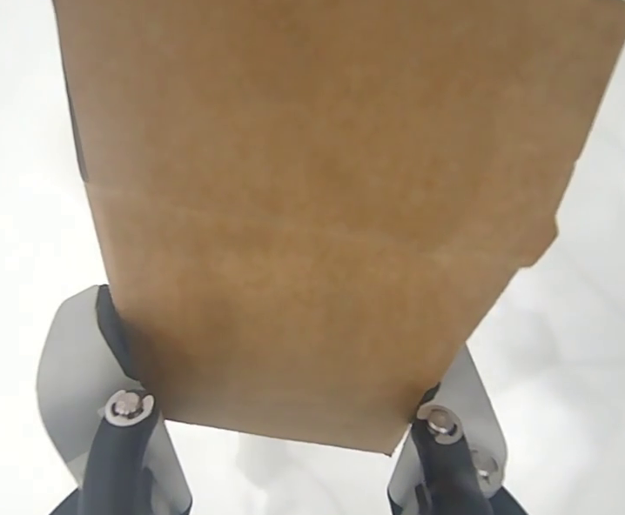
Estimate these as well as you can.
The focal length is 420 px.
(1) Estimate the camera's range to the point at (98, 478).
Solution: I'd say 7.0 centimeters.
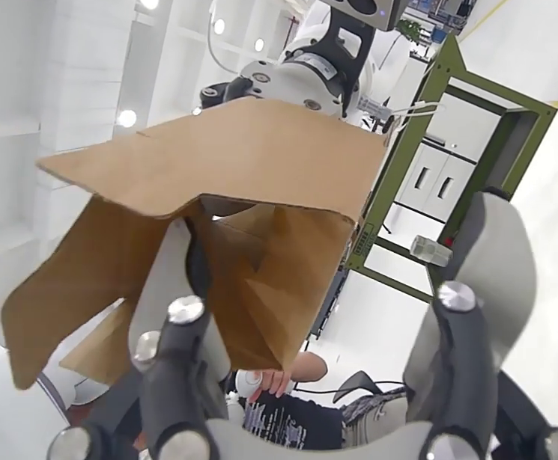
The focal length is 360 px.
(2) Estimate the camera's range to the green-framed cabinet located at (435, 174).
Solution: I'd say 178.2 centimeters.
